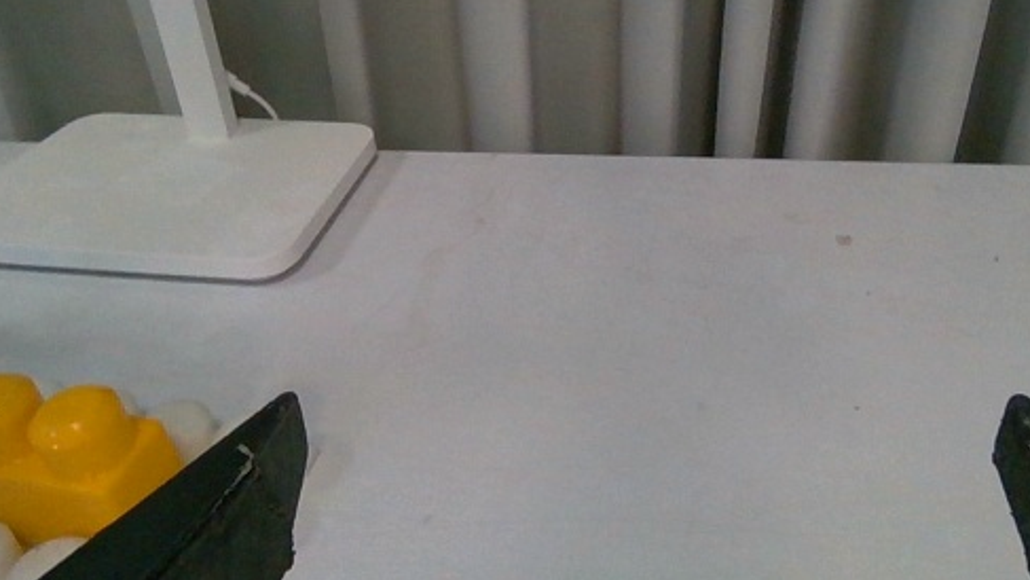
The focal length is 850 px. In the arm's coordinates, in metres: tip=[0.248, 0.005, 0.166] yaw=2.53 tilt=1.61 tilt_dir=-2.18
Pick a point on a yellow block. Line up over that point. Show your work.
Yellow block: at (53, 468)
Spot straight below the gripper: below the image
Offset right in the image ≈ -0.167 m
Offset up in the image ≈ 0.111 m
Image right, in the arm's axes = (cos(yaw), sin(yaw)) = (cos(2.53), sin(2.53)) = (-0.819, 0.574)
Image up, in the arm's axes = (-sin(yaw), cos(yaw)) = (-0.574, -0.819)
Move = offset right · image right + offset up · image up = -0.167 · (-0.819, 0.574) + 0.111 · (-0.574, -0.819) = (0.073, -0.187) m
Goal = tip + move = (0.248, 0.005) + (0.073, -0.187) = (0.321, -0.182) m
Length of the move = √(0.073² + (-0.187)²) = 0.201 m
Already lined up (within 0.02 m)? 0.201 ≥ 0.02, so no
